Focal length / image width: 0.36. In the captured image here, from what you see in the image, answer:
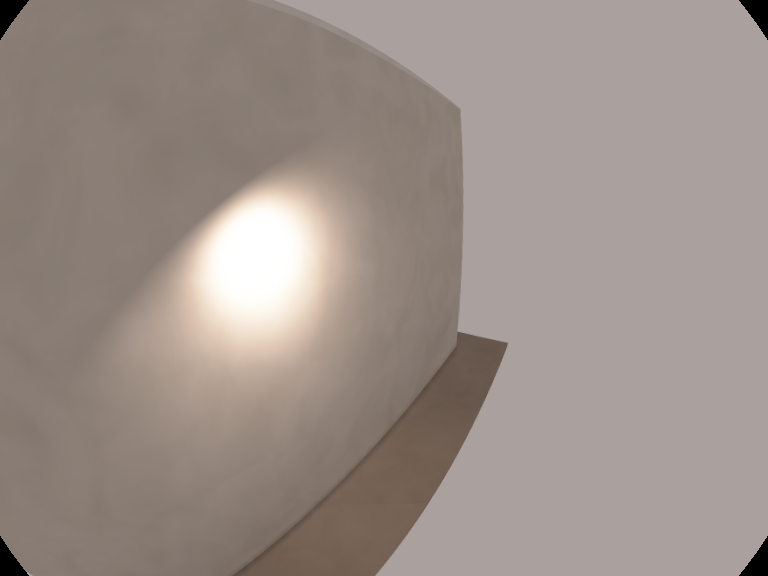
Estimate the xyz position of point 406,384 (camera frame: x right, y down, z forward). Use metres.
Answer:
(0.182, 0.782, 2.136)

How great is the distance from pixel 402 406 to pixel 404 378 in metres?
0.288

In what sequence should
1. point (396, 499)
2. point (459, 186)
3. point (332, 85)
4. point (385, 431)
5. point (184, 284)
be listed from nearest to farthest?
point (184, 284), point (332, 85), point (396, 499), point (385, 431), point (459, 186)

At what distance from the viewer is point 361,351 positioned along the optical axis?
1527 mm

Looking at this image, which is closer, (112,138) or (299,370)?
(112,138)

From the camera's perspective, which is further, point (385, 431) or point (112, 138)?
point (385, 431)

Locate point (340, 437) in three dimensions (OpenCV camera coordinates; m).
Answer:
(-0.262, 0.899, 1.477)

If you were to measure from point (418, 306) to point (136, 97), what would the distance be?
202.7 centimetres

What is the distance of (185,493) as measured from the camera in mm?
654

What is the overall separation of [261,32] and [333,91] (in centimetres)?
44.1

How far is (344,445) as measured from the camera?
5.001ft

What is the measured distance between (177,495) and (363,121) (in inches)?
73.35

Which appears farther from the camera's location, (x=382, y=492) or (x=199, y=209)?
(x=382, y=492)

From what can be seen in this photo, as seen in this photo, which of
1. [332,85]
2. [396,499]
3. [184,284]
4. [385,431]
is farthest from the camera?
[385,431]

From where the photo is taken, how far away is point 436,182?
2018 millimetres

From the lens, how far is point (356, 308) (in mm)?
1428

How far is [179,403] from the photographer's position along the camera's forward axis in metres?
0.678

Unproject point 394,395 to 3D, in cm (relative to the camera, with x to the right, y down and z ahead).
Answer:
(8.0, 81.7, 198.6)

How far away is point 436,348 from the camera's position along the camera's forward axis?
2.585 m

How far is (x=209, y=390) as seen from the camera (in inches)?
30.63

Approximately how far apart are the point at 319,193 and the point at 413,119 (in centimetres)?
100.6

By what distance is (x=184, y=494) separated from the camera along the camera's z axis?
649 mm

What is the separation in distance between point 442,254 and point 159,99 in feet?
7.201
